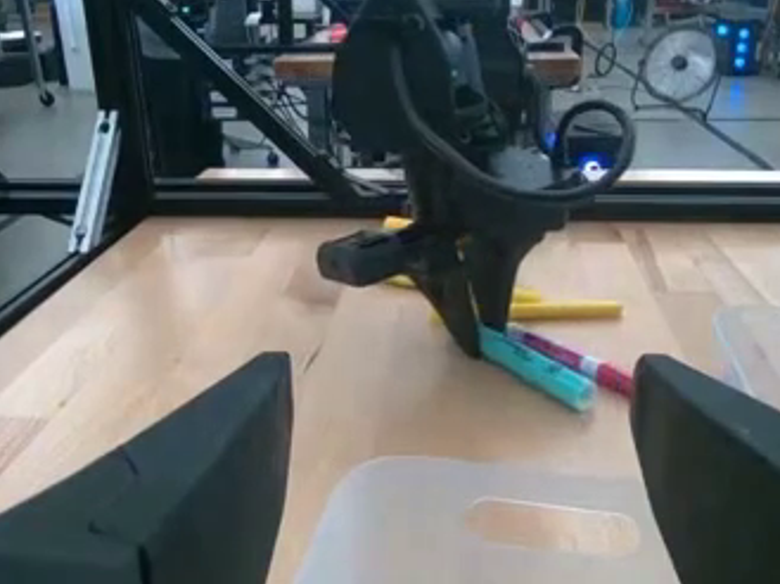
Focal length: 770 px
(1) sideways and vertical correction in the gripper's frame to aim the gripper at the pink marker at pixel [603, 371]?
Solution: 130 mm to the right and 166 mm down
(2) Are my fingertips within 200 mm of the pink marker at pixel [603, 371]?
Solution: no
